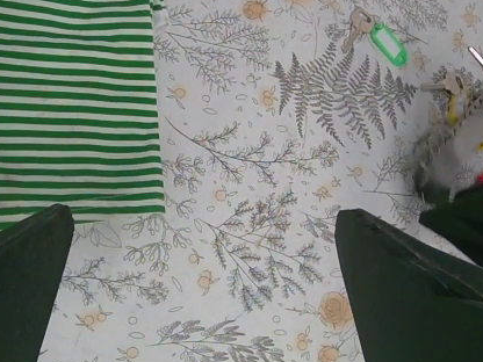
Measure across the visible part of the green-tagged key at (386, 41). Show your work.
True size ≈ 4.9 cm
Opposite edges: (374, 25), (404, 63)
Size in pixels = √((404 − 374)² + (63 − 25)²) = 48 px
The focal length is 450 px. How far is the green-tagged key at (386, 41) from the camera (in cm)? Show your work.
Distance = focal length × true size / size in pixels = 450 × 4.9 / 48 = 45.9 cm
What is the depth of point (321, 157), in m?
0.402
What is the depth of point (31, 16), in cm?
33.0
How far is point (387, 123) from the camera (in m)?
0.431
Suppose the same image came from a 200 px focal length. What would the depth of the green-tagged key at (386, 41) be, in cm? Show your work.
Distance = focal length × true size / size in pixels = 200 × 4.9 / 48 = 20.4 cm
